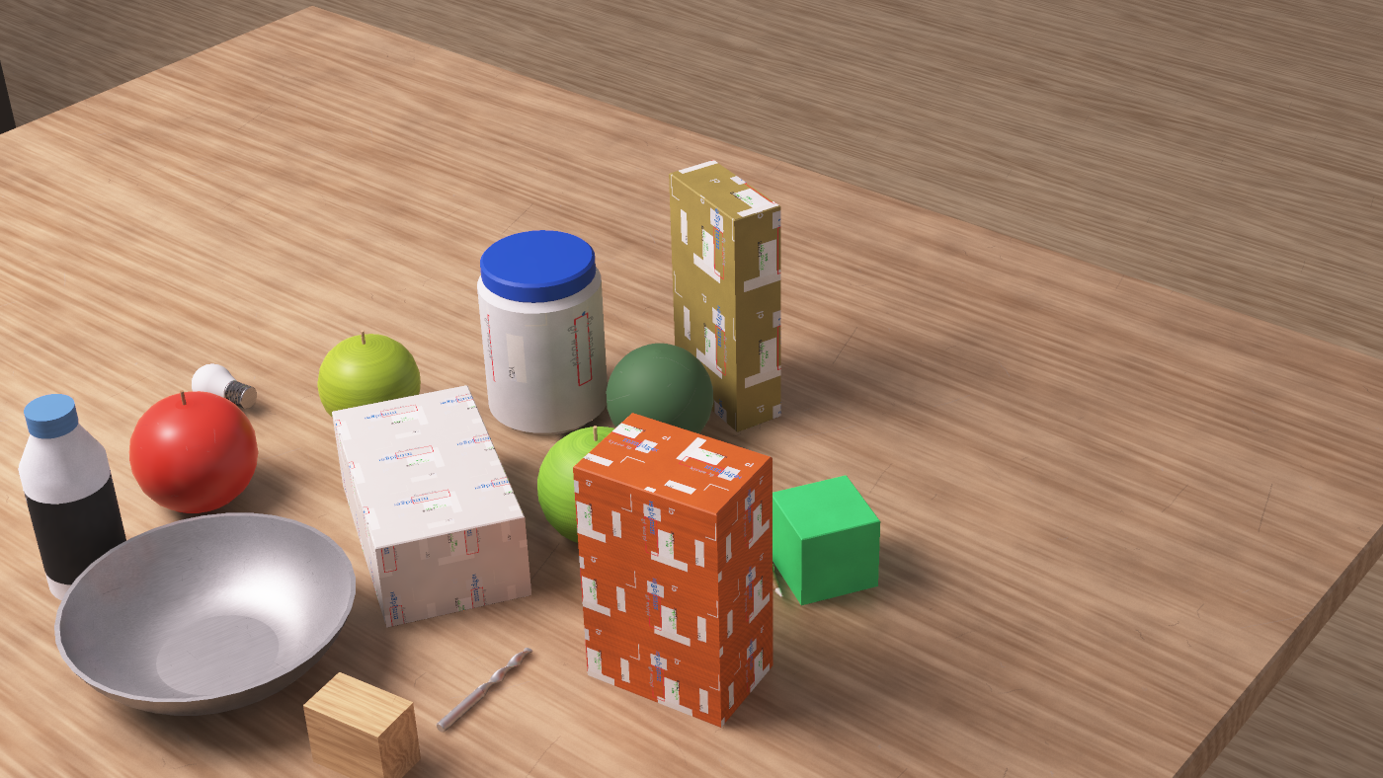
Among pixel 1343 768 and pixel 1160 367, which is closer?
pixel 1160 367

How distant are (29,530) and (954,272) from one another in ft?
2.381

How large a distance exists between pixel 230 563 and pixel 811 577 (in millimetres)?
367

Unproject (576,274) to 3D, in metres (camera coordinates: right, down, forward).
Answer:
(-0.078, -0.077, 1.319)

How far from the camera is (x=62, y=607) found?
3.799ft

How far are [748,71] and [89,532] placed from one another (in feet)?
8.193

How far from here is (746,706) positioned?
3.732 ft

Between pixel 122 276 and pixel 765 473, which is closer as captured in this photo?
pixel 765 473

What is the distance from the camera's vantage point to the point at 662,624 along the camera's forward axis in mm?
1104

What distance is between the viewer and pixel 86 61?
3677 millimetres

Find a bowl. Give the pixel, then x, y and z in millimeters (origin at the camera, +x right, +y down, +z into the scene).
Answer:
[205,612], at (-303, 140, 1215)

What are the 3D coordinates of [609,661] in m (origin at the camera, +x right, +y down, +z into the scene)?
(-0.049, 0.161, 1.146)

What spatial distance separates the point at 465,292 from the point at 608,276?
0.375ft

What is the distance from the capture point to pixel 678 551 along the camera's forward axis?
3.503ft

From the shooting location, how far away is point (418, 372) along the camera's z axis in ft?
4.518

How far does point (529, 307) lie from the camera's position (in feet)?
4.318

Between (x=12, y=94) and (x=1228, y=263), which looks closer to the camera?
(x=1228, y=263)

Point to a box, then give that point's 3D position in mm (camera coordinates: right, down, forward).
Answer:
(432, 505), at (-161, 72, 1204)

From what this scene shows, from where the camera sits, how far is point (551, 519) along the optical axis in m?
1.244
